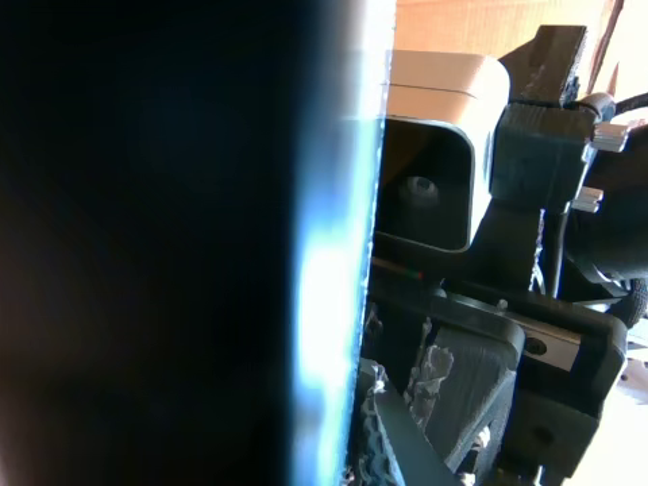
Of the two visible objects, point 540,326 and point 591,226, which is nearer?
point 540,326

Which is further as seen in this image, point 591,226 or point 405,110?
point 591,226

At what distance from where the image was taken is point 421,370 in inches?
4.63

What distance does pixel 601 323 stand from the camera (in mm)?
120

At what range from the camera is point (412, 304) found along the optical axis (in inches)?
5.12

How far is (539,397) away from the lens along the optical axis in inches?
5.24

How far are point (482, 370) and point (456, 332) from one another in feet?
0.038

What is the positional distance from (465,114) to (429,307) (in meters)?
0.061

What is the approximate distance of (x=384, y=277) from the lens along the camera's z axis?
5.57 inches

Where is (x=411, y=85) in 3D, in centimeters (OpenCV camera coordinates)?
(1.8, -3.3, 9.5)

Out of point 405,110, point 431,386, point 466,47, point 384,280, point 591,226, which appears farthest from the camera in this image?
point 466,47

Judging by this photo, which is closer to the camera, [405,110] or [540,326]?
[405,110]

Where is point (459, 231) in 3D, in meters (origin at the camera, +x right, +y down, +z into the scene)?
(0.033, -0.003, 0.110)

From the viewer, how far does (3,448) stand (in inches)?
5.89

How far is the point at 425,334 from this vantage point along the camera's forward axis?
0.127 meters

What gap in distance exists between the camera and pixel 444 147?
0.090 m

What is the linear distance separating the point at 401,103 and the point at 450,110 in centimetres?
1.0

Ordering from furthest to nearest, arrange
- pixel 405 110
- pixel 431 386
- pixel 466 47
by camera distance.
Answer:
pixel 466 47 → pixel 431 386 → pixel 405 110

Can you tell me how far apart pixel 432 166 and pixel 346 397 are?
0.051 meters

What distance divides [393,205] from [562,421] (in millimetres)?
85

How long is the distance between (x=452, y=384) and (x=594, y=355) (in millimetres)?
38

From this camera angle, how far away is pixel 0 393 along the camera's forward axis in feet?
0.474

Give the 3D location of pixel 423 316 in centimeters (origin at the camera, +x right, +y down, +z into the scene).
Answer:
(2.8, 2.1, 12.7)
